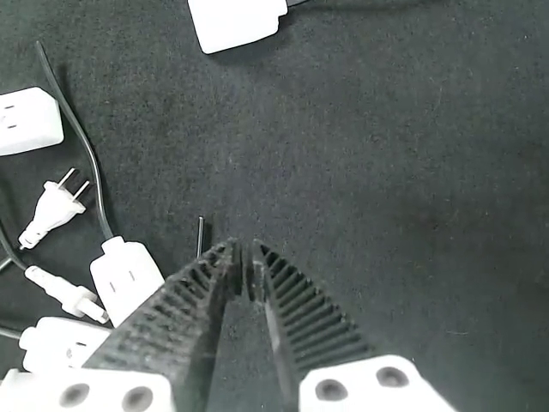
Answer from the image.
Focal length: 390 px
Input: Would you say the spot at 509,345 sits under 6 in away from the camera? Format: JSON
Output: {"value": false}
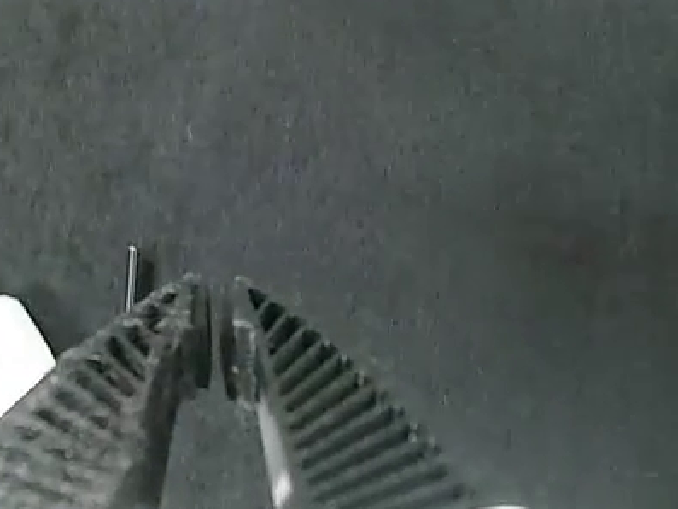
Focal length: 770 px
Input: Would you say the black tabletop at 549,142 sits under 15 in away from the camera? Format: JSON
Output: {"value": true}
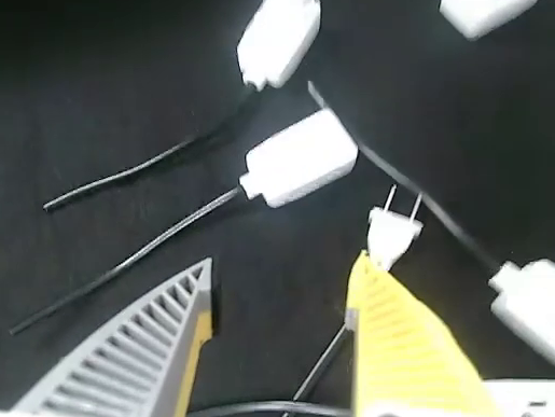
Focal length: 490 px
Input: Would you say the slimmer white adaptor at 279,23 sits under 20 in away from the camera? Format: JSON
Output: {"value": true}
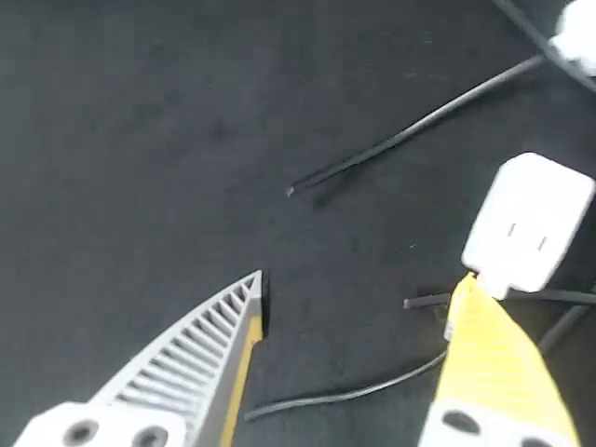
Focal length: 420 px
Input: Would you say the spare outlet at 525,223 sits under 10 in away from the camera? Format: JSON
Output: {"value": true}
